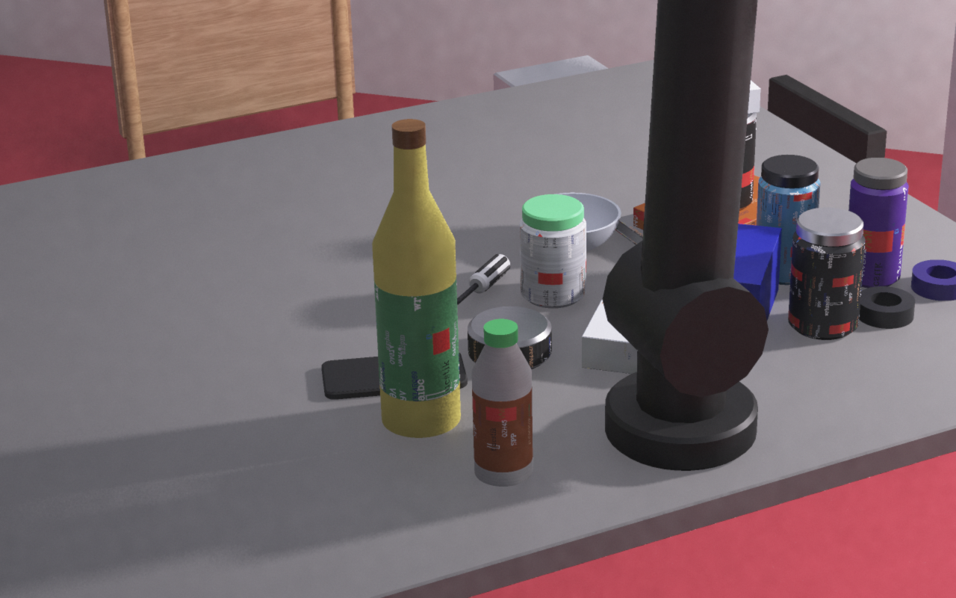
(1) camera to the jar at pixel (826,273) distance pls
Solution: 189 cm
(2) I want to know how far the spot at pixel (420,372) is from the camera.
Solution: 175 cm
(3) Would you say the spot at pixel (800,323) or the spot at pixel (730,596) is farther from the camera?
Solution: the spot at pixel (730,596)
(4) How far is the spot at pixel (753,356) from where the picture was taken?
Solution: 169 cm
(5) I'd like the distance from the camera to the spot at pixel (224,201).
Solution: 227 cm
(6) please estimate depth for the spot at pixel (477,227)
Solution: 219 cm
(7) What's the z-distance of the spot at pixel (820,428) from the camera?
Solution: 178 cm
